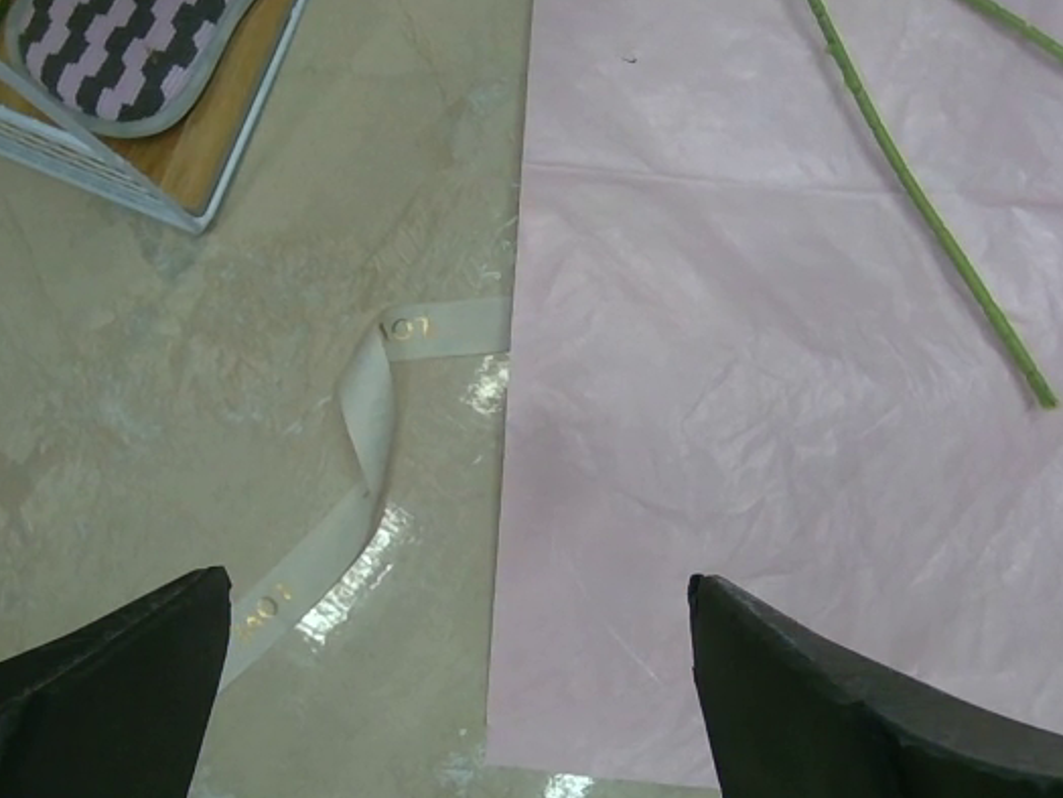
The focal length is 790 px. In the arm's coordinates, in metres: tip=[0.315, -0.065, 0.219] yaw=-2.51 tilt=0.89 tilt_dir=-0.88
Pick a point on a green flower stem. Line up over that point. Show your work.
Green flower stem: at (988, 7)
Spot straight below the gripper: (511, 537)
Offset right in the picture ≈ 0.213 m
Offset up in the picture ≈ 0.236 m
Picture right, in the arm's axes = (cos(yaw), sin(yaw)) = (cos(-2.51), sin(-2.51)) = (-0.807, -0.590)
Picture up, in the arm's axes = (-sin(yaw), cos(yaw)) = (0.590, -0.807)
Move = offset right × picture right + offset up × picture up = 0.213 × (-0.807, -0.590) + 0.236 × (0.590, -0.807) = (-0.033, -0.316) m
Target = tip + move = (0.315, -0.065) + (-0.033, -0.316) = (0.282, -0.381) m
Length of the move = √((-0.033)² + (-0.316)²) = 0.318 m
Already lined up (within 0.02 m)? 0.318 ≥ 0.02, so no
